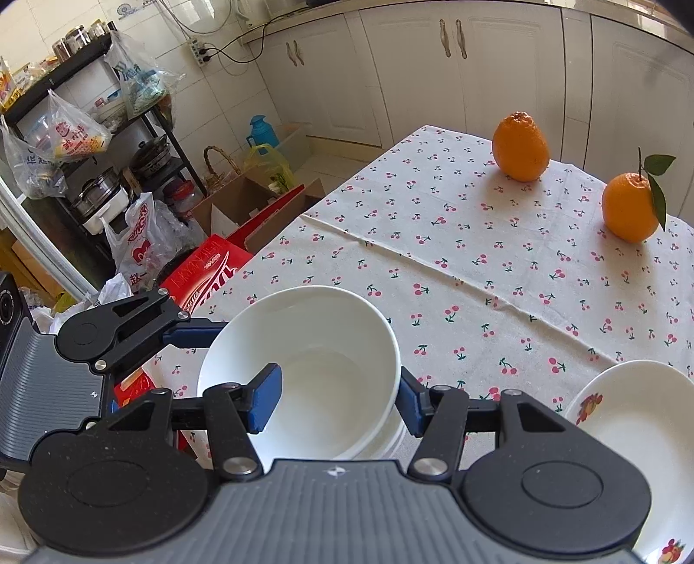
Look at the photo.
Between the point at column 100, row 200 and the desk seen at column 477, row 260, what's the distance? 134.6 cm
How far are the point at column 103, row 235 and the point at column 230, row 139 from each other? 91.6 cm
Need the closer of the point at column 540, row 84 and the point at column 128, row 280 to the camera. The point at column 540, row 84
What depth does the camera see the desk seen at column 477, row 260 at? 30.9 cm
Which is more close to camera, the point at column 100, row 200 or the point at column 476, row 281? The point at column 476, row 281
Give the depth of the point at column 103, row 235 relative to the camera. 109.8 cm
